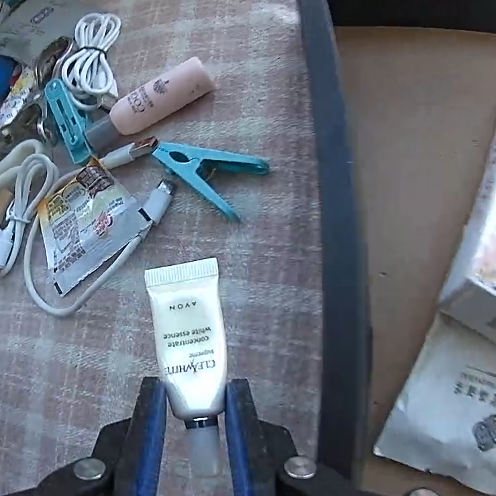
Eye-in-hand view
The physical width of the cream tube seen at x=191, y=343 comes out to 1.9 cm.
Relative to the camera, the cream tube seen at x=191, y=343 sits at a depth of 11.8 cm.
